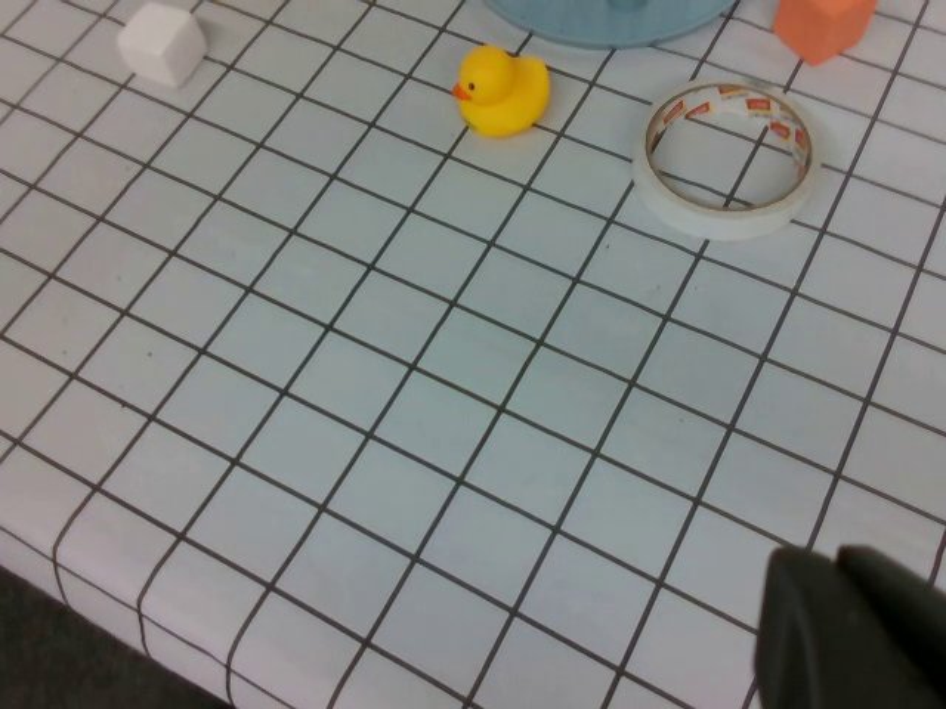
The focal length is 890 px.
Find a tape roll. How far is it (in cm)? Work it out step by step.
Pixel: (725, 155)
Edge pixels: (631, 160), (819, 160)
Size in the image = 819 - 631 = 188 px
True size ≈ 9.3 cm
Distance = focal length × true size / size in the image = 890 × 9.3 / 188 = 44.0 cm
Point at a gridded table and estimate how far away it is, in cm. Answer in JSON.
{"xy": [371, 371], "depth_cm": 43.2}
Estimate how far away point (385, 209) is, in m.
0.476
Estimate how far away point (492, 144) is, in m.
0.491
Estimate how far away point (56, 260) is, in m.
0.472
